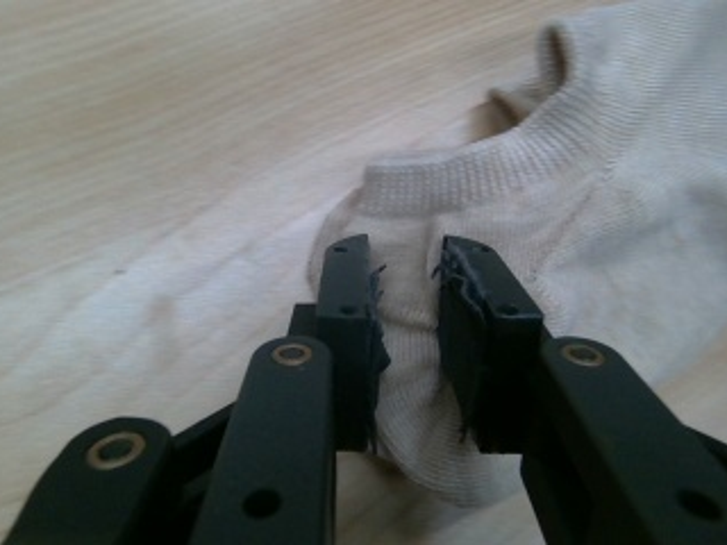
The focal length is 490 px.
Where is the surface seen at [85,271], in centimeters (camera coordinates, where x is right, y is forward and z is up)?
(-6.1, 10.6, 0.0)

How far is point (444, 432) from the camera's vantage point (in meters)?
0.091

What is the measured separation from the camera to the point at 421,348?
0.314 feet

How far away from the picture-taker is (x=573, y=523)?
0.064m

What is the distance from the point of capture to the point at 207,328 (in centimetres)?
10.7

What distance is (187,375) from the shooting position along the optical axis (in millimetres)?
104

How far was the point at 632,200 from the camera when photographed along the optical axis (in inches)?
3.97

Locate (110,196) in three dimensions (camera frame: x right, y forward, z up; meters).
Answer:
(-0.058, 0.111, 0.017)

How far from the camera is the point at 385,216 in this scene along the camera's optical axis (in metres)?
0.103

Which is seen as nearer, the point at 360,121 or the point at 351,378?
the point at 351,378

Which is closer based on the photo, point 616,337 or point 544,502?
point 544,502

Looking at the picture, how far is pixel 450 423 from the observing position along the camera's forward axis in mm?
91

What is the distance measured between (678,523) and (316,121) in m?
0.107

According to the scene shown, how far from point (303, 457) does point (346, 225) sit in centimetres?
6.0

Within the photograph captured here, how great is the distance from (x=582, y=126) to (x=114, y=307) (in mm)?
107

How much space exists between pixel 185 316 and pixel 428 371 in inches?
2.11

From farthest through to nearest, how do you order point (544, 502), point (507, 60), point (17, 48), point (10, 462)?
1. point (507, 60)
2. point (17, 48)
3. point (10, 462)
4. point (544, 502)
